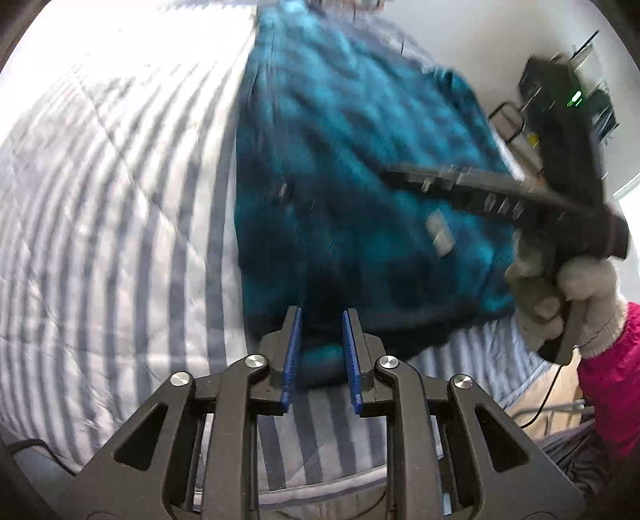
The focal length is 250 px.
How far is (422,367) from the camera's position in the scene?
0.514ft

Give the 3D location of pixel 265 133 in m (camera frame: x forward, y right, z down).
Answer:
(0.142, -0.035, -0.078)

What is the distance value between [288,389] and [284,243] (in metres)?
0.079

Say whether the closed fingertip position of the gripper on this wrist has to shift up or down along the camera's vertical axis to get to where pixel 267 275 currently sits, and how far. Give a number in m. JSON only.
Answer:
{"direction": "up", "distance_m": 0.024}

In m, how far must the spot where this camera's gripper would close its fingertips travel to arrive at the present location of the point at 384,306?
0.042

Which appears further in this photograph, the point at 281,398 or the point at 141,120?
the point at 141,120

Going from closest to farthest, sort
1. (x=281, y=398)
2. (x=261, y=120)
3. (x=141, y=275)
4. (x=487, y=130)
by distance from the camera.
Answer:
(x=281, y=398)
(x=141, y=275)
(x=261, y=120)
(x=487, y=130)

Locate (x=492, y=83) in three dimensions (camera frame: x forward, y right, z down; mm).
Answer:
(1318, 1437, -1434)

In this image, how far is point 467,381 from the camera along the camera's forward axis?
0.066m

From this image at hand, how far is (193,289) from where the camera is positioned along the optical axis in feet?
0.412

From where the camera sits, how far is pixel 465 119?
14.08 inches

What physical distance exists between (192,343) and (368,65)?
0.431 meters

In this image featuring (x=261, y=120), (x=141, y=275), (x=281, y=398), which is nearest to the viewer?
(x=281, y=398)

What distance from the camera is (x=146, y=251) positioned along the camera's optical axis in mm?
120

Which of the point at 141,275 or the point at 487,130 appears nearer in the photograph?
the point at 141,275

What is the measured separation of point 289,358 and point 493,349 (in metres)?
0.217

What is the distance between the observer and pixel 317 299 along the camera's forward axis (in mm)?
135

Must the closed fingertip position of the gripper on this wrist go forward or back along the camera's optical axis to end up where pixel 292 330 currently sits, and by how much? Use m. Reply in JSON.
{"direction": "back", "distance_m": 0.032}

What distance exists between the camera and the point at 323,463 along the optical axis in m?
0.108

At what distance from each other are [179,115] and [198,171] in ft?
0.241

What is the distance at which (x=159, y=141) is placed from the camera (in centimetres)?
14.7

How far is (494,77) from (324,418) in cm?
239.1

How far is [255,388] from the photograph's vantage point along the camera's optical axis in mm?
71

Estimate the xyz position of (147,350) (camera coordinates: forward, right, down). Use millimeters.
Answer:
(102, -92, 51)

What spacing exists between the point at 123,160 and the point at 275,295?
151 mm

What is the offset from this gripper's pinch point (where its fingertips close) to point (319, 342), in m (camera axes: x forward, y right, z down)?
(0.002, 0.000, 0.014)

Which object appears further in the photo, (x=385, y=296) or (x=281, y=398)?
(x=385, y=296)
